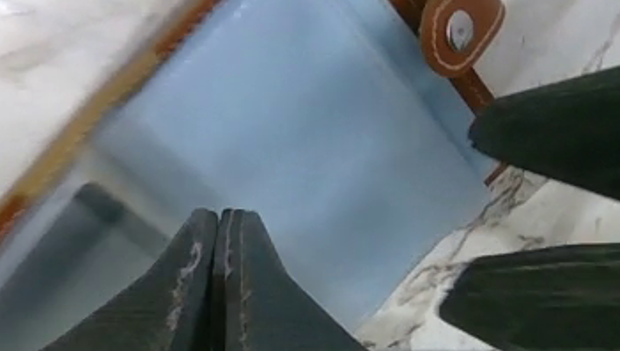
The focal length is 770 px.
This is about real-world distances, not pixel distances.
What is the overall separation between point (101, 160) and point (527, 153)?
96 millimetres

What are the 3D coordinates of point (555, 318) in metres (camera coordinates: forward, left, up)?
(0.133, -0.041, -0.024)

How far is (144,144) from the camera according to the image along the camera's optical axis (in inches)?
6.80

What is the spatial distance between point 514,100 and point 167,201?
0.08m

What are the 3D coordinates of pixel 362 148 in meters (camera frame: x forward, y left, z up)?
(0.199, -0.013, 0.007)

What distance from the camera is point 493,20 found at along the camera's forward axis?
0.20 m

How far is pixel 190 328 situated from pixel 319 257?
0.12 meters

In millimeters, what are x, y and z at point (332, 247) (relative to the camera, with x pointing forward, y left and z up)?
(204, -5, -19)

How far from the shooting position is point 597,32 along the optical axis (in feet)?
0.82

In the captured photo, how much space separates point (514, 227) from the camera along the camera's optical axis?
25.6cm

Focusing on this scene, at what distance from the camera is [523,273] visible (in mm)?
135

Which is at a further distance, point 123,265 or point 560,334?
point 123,265

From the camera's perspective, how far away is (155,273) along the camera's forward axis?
0.11 metres

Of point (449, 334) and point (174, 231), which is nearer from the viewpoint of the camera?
point (174, 231)

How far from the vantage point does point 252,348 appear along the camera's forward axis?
0.08 meters

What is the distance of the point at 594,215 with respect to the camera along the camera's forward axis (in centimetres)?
27.6

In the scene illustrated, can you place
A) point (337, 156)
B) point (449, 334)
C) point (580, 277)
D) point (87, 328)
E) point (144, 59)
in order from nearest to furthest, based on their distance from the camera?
1. point (87, 328)
2. point (580, 277)
3. point (144, 59)
4. point (337, 156)
5. point (449, 334)

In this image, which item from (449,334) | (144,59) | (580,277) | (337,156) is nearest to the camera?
(580,277)

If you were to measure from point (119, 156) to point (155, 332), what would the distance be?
9.4 centimetres

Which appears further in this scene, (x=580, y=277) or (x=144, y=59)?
(x=144, y=59)

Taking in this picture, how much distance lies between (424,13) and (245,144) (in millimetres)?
54

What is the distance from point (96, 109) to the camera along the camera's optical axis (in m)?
0.17

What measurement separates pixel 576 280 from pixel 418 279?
0.364 ft
